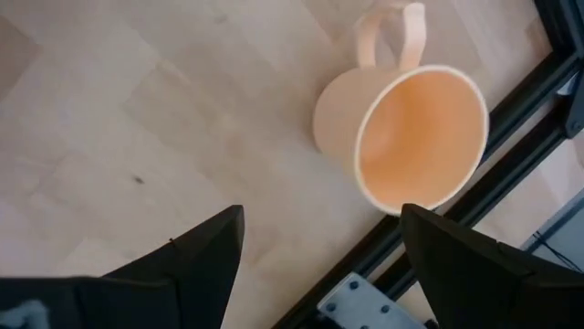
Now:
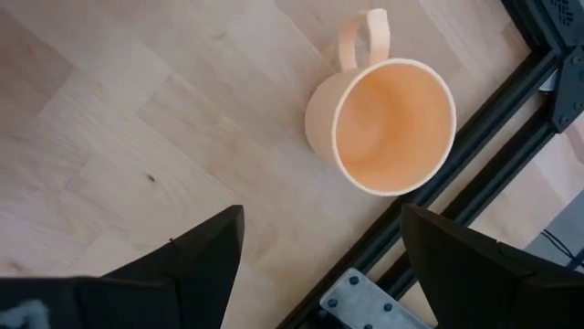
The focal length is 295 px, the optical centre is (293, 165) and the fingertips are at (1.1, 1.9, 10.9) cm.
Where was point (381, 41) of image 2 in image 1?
[416, 42]
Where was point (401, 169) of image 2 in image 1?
[420, 181]
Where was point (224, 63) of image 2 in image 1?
[223, 51]
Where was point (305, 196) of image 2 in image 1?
[307, 198]
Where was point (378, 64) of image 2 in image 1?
[413, 71]
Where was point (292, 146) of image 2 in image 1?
[297, 147]
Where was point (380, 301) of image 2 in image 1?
[379, 303]
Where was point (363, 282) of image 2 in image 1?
[363, 286]
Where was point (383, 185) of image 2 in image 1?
[397, 198]
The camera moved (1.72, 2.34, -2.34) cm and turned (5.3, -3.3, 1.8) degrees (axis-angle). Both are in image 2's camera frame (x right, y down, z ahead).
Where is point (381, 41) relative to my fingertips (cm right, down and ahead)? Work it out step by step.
Same point in image 1: (416, 42)
Lens distortion: small
Corrected for the turn = (416, 42) rotated by (-5.3, 3.3, -1.8) degrees = (428, 66)
Shift in x = 428 − 381 = 47 px
Pixels from centre = 428 − 293 = 135 px
Depth = (focal length × move right − pixels from centre × move ahead) / shift = (295 × 1.72 − 135 × (-2.34)) / 47 = (507.4 − (-315.9)) / 47 = 823.3 / 47 = 17.5 cm
Right of the camera = (x − centre x) × depth / focal length = (381 − 293) × 17.5 / 295 = 5.2 cm
Down from the camera = (y − centre y) × depth / focal length = (41 − 165) × 17.5 / 295 = -7.4 cm
Offset = (right, down, depth) − fingertips = (5.2, -7.4, 17.5) − (1.1, 1.9, 10.9) = (4.1, -9.3, 6.6) cm
If I closed now, would that point be between the fingertips? no
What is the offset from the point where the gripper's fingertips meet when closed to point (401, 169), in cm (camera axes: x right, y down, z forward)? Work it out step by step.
Same point in image 1: (420, 181)
Lens distortion: small
Corrected for the turn = (420, 181) rotated by (-5.3, 3.3, -1.8) degrees = (443, 205)
Shift in x = 443 − 401 = 42 px
Pixels from centre = 443 − 293 = 150 px
Depth = (focal length × move right − pixels from centre × move ahead) / shift = (295 × 1.72 − 150 × (-2.34)) / 42 = (507.4 − (-351)) / 42 = 858.4 / 42 = 20.4 cm
Right of the camera = (x − centre x) × depth / focal length = (401 − 293) × 20.4 / 295 = 7.5 cm
Down from the camera = (y − centre y) × depth / focal length = (169 − 165) × 20.4 / 295 = 0.3 cm
Offset = (right, down, depth) − fingertips = (7.5, 0.3, 20.4) − (1.1, 1.9, 10.9) = (6.4, -1.6, 9.5) cm
If I closed now, would that point be between the fingertips? no
